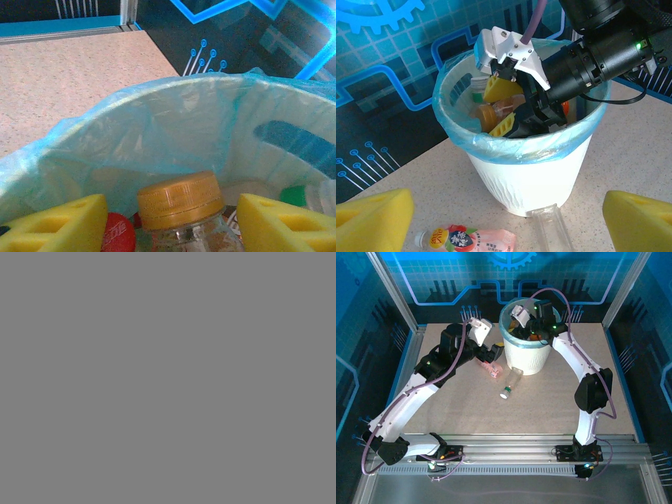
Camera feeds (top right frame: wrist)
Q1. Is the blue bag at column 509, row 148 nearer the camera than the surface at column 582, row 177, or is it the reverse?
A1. The blue bag at column 509, row 148.

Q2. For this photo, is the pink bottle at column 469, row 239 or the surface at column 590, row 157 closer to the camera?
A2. The pink bottle at column 469, row 239.

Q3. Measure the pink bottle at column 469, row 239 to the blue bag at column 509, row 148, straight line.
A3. Approx. 25.7 cm.

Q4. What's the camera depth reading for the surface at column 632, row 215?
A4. Approx. 7.3 cm.

